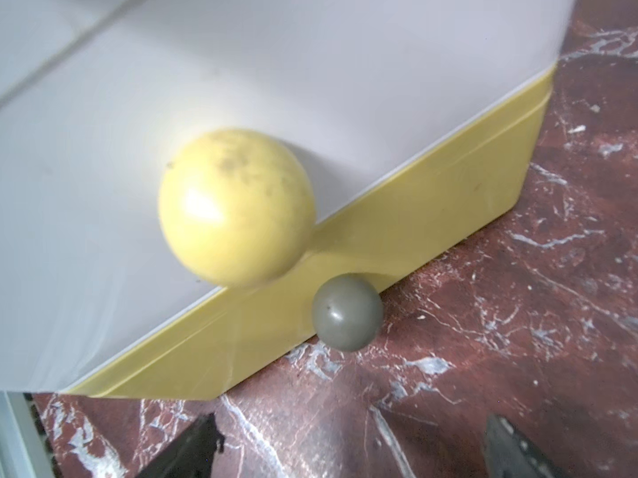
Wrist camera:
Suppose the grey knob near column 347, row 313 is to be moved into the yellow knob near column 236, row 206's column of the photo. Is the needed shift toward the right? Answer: no
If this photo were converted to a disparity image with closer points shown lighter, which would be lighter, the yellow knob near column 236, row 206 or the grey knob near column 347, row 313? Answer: the yellow knob
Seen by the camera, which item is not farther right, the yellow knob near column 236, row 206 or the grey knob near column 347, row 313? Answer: the yellow knob
